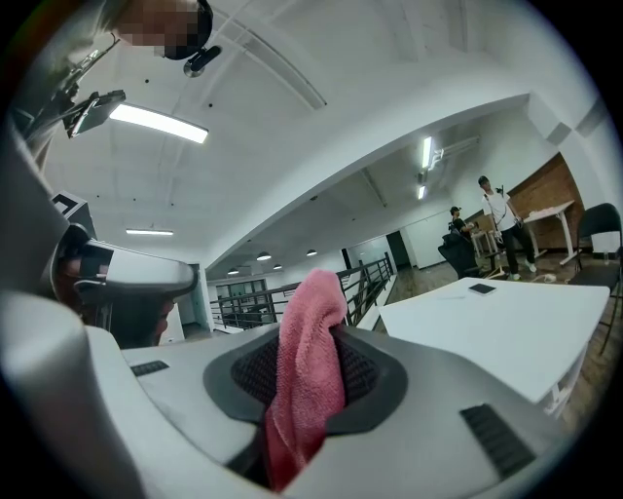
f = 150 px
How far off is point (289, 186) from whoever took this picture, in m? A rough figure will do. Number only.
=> 2.08
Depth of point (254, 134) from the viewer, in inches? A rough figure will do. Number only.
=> 85
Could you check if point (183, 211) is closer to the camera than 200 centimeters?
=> nope
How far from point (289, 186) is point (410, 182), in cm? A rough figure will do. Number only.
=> 474
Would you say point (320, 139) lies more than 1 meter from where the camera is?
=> yep
